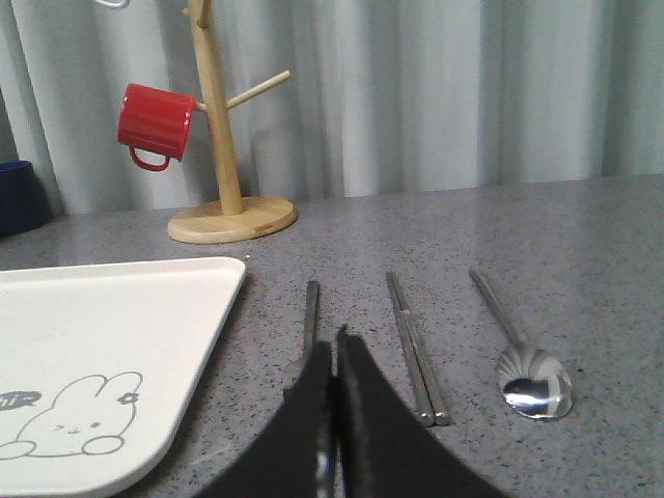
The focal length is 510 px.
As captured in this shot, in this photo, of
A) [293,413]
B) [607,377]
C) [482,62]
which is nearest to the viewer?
[293,413]

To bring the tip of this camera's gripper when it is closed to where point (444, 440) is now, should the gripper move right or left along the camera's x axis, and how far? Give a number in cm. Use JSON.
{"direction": "right", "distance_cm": 5.3}

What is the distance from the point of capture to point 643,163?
25.94 inches

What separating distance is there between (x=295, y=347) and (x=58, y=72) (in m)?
0.526

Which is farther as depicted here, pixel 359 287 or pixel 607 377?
pixel 359 287

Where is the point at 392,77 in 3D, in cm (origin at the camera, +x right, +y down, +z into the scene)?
(7.9, -19.8, 63.5)

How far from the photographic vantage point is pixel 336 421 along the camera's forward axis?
90 mm

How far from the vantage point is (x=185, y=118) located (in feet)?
1.750

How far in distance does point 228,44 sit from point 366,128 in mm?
198

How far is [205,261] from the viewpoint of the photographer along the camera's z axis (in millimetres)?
463

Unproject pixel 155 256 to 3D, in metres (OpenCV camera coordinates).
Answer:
(-0.176, 0.020, 0.518)

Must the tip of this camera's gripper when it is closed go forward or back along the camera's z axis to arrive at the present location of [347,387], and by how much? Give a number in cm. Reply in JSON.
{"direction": "back", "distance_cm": 2.6}

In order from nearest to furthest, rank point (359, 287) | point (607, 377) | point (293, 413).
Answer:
point (293, 413) < point (607, 377) < point (359, 287)

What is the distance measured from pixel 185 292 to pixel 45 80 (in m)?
0.407

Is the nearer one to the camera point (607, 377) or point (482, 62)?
point (607, 377)

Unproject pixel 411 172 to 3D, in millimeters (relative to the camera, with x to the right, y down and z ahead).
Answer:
(110, -85, 679)

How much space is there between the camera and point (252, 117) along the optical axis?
0.655 metres

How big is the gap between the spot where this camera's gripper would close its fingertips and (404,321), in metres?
0.246

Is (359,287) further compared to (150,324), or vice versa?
(359,287)

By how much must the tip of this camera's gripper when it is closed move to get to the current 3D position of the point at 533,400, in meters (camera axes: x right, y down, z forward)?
(0.101, 0.052, 0.146)

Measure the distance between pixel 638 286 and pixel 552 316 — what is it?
84 mm

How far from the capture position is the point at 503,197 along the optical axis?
24.42 inches

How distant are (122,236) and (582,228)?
1.608 ft

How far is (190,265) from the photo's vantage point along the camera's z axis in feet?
1.524

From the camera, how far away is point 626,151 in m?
0.657

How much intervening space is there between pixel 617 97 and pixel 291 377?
56.5 centimetres

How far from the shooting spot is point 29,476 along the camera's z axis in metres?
0.243
